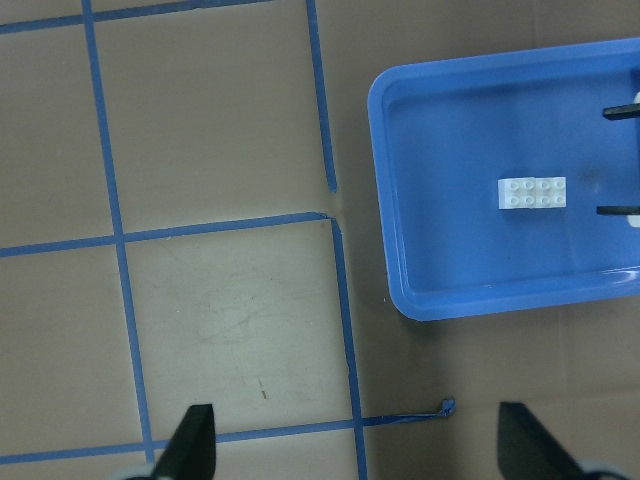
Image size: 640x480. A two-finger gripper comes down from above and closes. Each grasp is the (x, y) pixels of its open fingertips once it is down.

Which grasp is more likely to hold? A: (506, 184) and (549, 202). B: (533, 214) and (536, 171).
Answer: B

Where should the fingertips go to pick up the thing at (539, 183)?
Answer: [[527, 169], [528, 217]]

